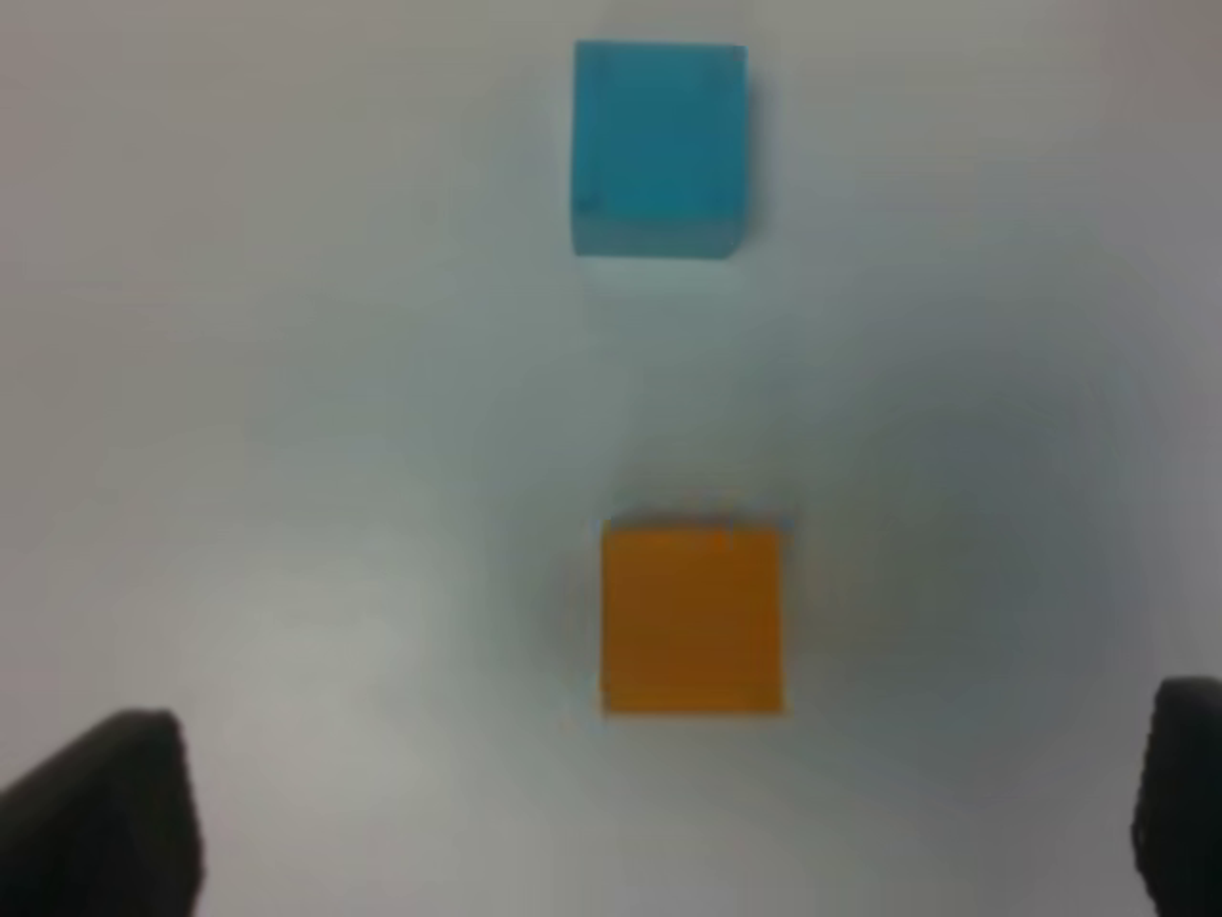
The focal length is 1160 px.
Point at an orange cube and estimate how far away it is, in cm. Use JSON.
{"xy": [692, 616], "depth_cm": 25.1}
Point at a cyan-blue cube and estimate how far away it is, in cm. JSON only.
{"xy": [659, 146], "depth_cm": 25.6}
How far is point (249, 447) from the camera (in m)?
0.29
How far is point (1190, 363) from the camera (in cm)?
29.8
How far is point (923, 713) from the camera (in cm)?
28.7
